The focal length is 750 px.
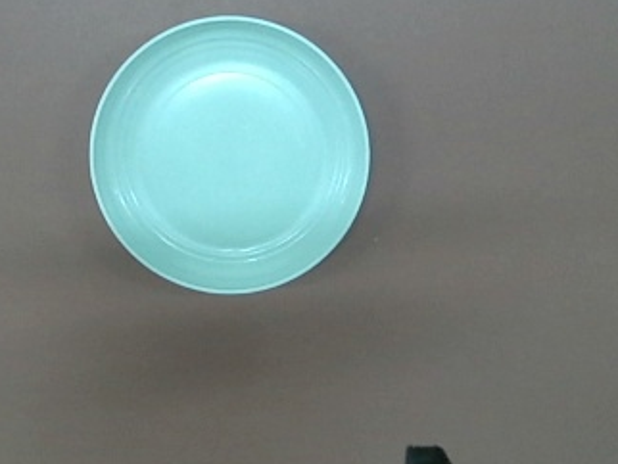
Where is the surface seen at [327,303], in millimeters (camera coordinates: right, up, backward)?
(13, -54, -574)

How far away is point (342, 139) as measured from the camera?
1.746 ft

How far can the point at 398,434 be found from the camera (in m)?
0.602

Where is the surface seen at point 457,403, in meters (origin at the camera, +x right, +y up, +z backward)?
(0.114, -0.132, -0.601)

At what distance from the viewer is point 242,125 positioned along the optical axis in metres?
0.533

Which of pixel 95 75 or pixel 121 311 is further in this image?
pixel 121 311

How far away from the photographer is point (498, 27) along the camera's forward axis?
0.539 meters

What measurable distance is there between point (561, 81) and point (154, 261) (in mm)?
322

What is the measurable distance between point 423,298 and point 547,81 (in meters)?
0.183

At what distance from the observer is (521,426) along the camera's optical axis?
0.610 m

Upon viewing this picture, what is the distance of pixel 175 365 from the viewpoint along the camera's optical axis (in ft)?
1.884

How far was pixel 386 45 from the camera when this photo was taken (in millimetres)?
534

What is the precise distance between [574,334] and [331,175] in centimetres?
22.8

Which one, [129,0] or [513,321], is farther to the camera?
[513,321]

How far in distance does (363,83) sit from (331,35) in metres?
0.042

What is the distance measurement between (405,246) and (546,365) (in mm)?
146

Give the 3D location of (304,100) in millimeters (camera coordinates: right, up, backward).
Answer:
(-4, 95, -532)

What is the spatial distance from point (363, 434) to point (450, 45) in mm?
305

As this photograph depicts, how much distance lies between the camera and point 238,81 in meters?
0.526

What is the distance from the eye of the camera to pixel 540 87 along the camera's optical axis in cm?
55.1

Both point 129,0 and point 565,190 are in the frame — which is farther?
point 565,190
